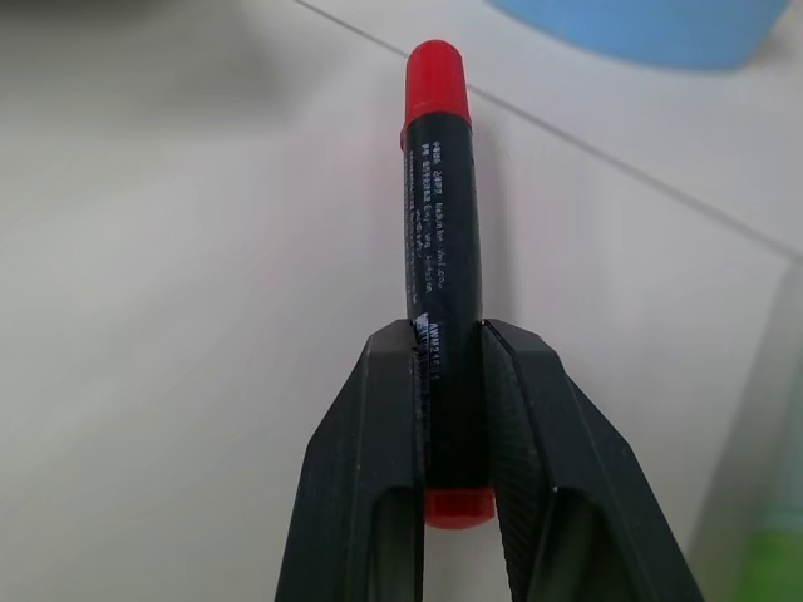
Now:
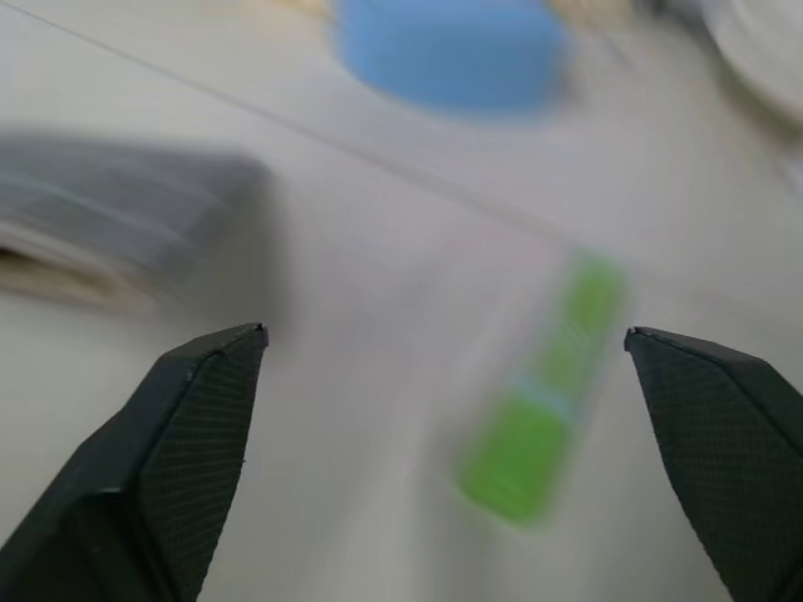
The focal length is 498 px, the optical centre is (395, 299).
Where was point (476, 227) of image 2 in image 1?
[657, 217]
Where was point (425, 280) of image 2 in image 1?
[601, 294]
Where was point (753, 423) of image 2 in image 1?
on the gripper
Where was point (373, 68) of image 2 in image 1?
out of view
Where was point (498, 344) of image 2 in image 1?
[730, 414]
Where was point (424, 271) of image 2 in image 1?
[597, 279]
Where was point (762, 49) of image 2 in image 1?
out of view
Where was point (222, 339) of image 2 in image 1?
on the gripper
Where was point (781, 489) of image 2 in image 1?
on the gripper
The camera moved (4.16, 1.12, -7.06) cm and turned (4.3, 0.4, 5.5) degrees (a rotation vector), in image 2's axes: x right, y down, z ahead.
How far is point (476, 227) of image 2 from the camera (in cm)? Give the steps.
Same point in image 1: (657, 217)
Lens distortion: small
Corrected for the turn = (657, 217) rotated by (-4.3, -0.4, -5.5) degrees = (643, 231)
Shift in x = 643 - 476 = 167 px
Pixels from centre = 643 - 395 = 248 px
Depth = (focal length * move right - pixels from centre * move ahead) / shift = (498 * 4.16 - 248 * (-7.06)) / 167 = (2071.68 - (-1750.88)) / 167 = 3822.56 / 167 = 22.9 cm
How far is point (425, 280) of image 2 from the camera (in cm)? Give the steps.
Same point in image 1: (601, 294)
Lens distortion: small
Corrected for the turn = (601, 294) rotated by (-4.3, -0.4, -5.5) degrees = (597, 312)
Shift in x = 597 - 425 = 172 px
Pixels from centre = 597 - 395 = 202 px
Depth = (focal length * move right - pixels from centre * move ahead) / shift = (498 * 4.16 - 202 * (-7.06)) / 172 = (2071.68 - (-1426.12)) / 172 = 3497.8 / 172 = 20.3 cm
